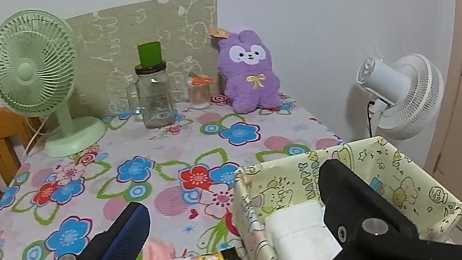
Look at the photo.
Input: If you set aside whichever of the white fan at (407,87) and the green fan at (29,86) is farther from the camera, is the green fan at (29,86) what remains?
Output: Yes.
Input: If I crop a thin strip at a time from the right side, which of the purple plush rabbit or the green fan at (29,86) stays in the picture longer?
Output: The green fan.
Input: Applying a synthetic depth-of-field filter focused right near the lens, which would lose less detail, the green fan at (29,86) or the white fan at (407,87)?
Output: The green fan.
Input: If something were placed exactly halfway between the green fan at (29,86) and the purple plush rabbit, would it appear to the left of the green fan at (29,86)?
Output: No.
